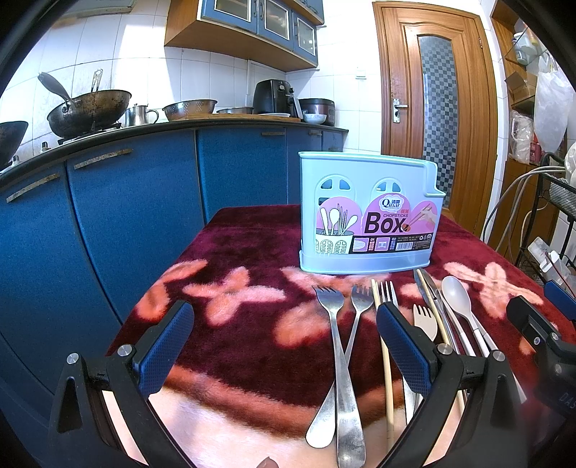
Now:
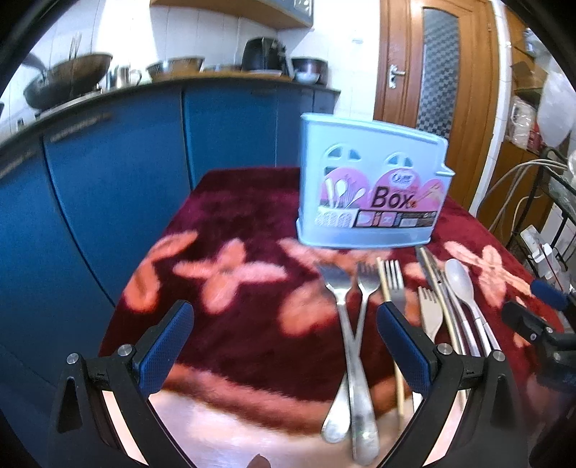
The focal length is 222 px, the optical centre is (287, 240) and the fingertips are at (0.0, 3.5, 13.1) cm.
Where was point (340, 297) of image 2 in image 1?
[333, 314]
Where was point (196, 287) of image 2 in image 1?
[202, 304]
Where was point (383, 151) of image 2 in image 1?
[371, 178]
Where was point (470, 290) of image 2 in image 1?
[468, 304]
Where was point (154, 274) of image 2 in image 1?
[165, 292]
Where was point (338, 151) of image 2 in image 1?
[330, 182]
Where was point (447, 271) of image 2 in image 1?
[444, 288]
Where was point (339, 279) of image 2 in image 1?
[332, 298]
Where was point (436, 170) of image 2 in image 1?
[425, 192]
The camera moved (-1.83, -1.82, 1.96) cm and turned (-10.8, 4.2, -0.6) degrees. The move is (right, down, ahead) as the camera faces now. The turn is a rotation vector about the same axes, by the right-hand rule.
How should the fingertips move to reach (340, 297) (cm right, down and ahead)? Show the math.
In image 1: (333, 314)
Lens distortion: small
With the camera's turn undone = (333, 314) rotated by (10.8, -4.2, 0.6) degrees = (314, 270)
Shift in y = 270 − 297 = -27 px
Pixels from centre = 270 − 240 = 30 px
Depth = (focal length × move down − pixels from centre × move ahead) / shift = (222 × (-1.82) − 30 × 1.96) / (-27) = (-404.04 − 58.8) / (-27) = -462.84 / (-27) = 17.1 cm
Right of the camera ≈ 4.3 cm
Down from the camera ≈ 4.6 cm
From the fingertips = (right, down, depth) − fingertips = (4.3, 4.6, 17.1) − (0.0, 3.5, 13.1) = (4.3, 1.1, 4.0) cm
Between the fingers? no
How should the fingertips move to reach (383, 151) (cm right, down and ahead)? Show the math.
In image 1: (371, 178)
Lens distortion: too large to triangulate
Estimated depth ≈ 18.5 cm
Right of the camera ≈ 9.1 cm
Down from the camera ≈ -8.5 cm
From the fingertips = (right, down, depth) − fingertips = (9.1, -8.5, 18.5) − (0.0, 3.5, 13.1) = (9.1, -12.0, 5.4) cm
Between the fingers? no
